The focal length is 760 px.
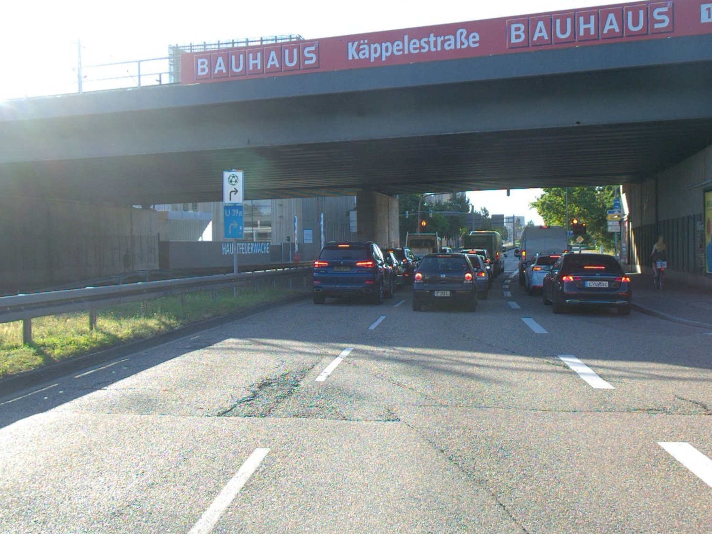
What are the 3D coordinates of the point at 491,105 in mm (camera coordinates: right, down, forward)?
(4341, -4919, 24096)

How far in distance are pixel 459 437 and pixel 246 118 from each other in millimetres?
22429

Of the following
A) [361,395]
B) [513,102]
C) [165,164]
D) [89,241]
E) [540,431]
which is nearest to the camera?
[540,431]

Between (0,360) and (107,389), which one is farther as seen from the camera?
(0,360)

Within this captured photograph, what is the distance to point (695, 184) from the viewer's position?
23.3 m

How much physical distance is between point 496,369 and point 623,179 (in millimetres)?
37729

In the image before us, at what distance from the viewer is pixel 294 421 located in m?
6.85

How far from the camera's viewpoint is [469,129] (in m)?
24.2

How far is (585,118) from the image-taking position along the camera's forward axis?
75.7ft

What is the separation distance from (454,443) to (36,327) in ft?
28.9

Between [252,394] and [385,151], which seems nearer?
[252,394]

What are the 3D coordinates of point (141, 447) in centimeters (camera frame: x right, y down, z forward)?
(-168, 134, 606)

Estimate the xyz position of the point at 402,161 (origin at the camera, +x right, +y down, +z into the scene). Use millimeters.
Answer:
(1999, -4317, 32452)

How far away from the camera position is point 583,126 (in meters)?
23.7

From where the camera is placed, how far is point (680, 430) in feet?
21.1

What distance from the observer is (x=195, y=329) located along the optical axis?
46.7 ft

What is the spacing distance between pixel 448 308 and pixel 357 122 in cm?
887

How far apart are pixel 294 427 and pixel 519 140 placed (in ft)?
70.6

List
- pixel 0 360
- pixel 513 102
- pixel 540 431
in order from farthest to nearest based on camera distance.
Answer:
pixel 513 102 > pixel 0 360 > pixel 540 431

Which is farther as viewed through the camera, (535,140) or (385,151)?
(385,151)

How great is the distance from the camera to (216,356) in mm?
10832

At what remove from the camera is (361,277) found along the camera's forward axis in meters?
21.1

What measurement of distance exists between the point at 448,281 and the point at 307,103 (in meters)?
10.3
